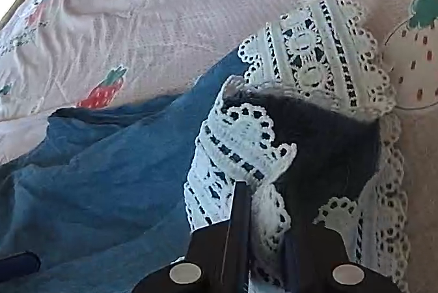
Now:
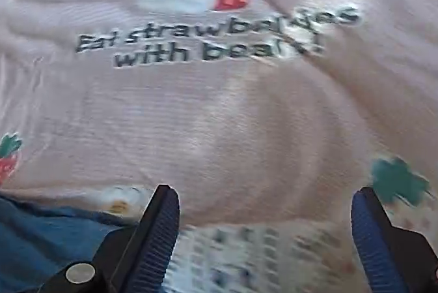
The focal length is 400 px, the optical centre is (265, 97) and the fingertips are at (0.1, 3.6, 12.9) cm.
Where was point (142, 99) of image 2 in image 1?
[226, 11]
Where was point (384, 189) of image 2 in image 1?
[425, 16]
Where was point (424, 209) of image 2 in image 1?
out of view
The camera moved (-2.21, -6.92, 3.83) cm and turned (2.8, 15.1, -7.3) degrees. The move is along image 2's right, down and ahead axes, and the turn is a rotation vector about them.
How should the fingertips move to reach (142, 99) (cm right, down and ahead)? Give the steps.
In image 1: (226, 11)
Lens distortion: small
With the camera's turn undone = (226, 11) rotated by (-2.8, -15.1, 7.3) degrees = (126, 15)
Parallax in y = 15 - 99 = -84 px
Pixels from centre = 15 - 97 = -82 px
Depth = (focal length * move down - pixels from centre * move ahead) / parallax = (400 * (-6.92) - (-82) * 3.83) / (-84) = (-2768 - (-314.06)) / (-84) = -2453.94 / (-84) = 29.2 cm
Right of the camera ≈ -9.3 cm
Down from the camera ≈ 0.2 cm
Offset = (right, down, depth) - fingertips = (-9.3, 0.2, 29.2) - (0.1, 3.6, 12.9) = (-9.4, -3.4, 16.3) cm
Between the fingers? no
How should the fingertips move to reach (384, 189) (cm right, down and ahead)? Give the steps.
In image 1: (425, 16)
Lens distortion: noticeable, but triangulation still works here
With the camera's turn undone = (425, 16) rotated by (-2.8, -15.1, 7.3) degrees = (318, 54)
Parallax in y = 54 - 189 = -135 px
Pixels from centre = 54 - 97 = -43 px
Depth = (focal length * move down - pixels from centre * move ahead) / parallax = (400 * (-6.92) - (-43) * 3.83) / (-135) = (-2768 - (-164.69)) / (-135) = -2603.31 / (-135) = 19.3 cm
Right of the camera ≈ 6.1 cm
Down from the camera ≈ 4.7 cm
Offset = (right, down, depth) - fingertips = (6.1, 4.7, 19.3) - (0.1, 3.6, 12.9) = (6.0, 1.1, 6.4) cm
Between the fingers? no
